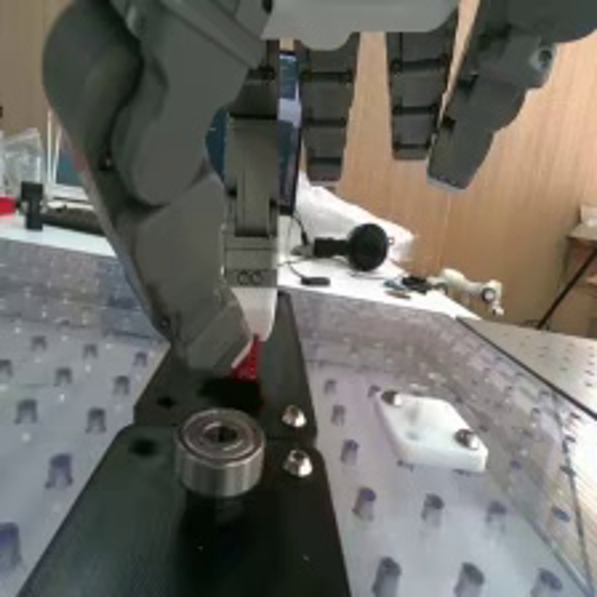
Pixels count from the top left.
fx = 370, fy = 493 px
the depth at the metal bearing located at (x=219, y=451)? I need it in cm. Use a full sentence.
The z-distance from the camera to the metal bearing located at (x=219, y=451) is 9.4 centimetres.
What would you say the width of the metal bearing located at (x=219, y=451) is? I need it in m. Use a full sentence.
The metal bearing located at (x=219, y=451) has a width of 0.022 metres.
